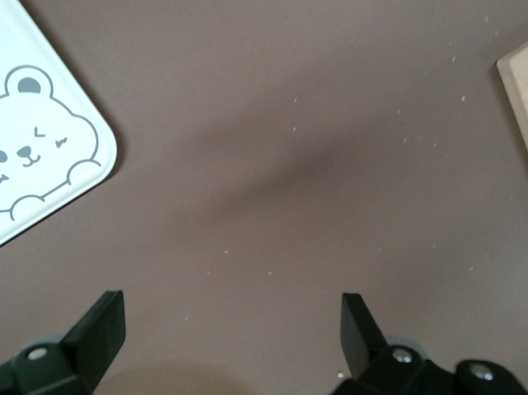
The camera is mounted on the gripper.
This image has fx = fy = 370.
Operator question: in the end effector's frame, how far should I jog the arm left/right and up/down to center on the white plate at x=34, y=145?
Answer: Move the gripper 17.6 cm to the left and 6.2 cm up.
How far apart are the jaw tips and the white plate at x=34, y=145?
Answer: About 24.0 cm straight-line.
